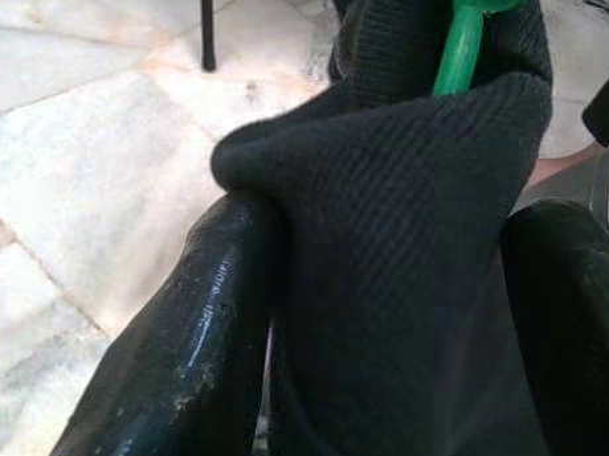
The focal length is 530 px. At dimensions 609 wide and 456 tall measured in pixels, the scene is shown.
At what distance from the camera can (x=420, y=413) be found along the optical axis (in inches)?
3.15

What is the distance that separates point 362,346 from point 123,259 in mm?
751

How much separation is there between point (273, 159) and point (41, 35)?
3.245 ft

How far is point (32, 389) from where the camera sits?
0.702 m

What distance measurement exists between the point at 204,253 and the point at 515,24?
0.056 metres

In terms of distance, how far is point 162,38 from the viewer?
3.056 ft

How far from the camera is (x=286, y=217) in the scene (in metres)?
0.084

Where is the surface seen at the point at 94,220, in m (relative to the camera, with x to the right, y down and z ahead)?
(-0.304, -0.012, 0.798)

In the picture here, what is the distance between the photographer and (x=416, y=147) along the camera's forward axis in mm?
70

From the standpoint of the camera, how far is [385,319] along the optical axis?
0.246ft

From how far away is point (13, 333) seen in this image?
2.382 ft

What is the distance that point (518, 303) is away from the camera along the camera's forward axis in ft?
0.278

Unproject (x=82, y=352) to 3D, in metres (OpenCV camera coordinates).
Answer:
(-0.289, 0.162, 0.725)

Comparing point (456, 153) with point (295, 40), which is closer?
point (456, 153)

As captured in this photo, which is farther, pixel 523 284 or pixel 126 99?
pixel 126 99

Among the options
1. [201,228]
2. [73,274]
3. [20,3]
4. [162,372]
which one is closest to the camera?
[162,372]

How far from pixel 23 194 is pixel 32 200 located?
16 mm

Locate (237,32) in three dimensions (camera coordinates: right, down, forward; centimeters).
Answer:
(-12.1, -35.5, 95.6)

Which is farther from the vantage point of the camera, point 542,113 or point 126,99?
point 126,99

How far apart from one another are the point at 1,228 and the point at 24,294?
10.8 cm

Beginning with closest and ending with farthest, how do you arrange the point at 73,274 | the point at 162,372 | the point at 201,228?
1. the point at 162,372
2. the point at 201,228
3. the point at 73,274

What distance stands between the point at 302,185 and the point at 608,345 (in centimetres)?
4.6

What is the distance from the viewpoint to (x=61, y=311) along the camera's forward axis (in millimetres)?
743
